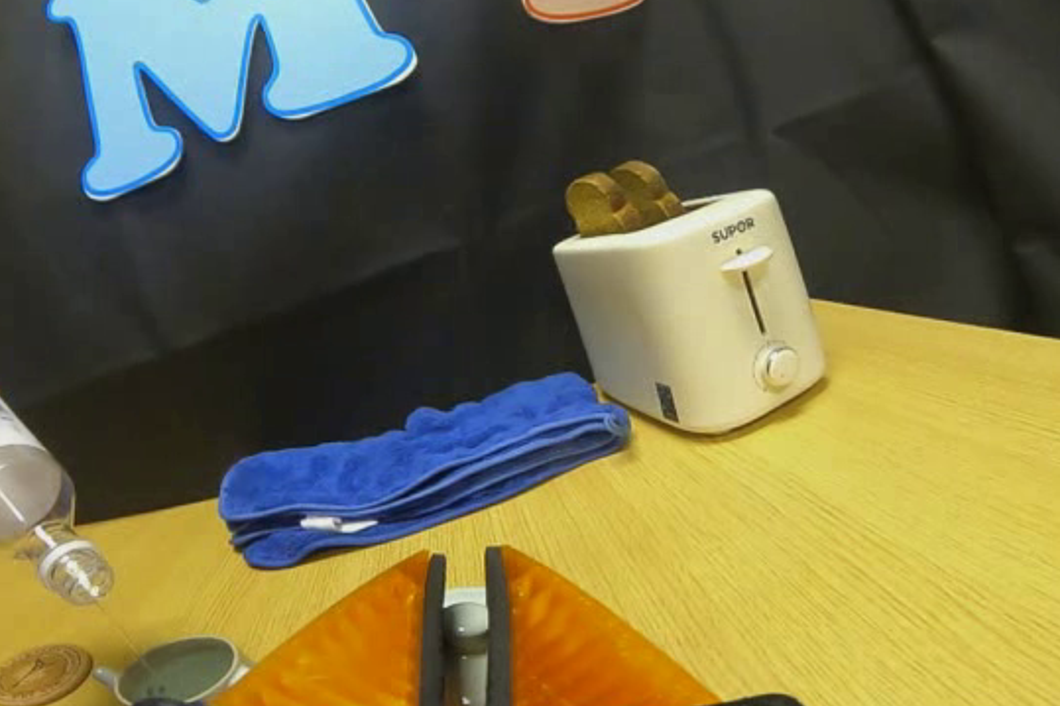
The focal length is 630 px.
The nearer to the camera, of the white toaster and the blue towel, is the white toaster.
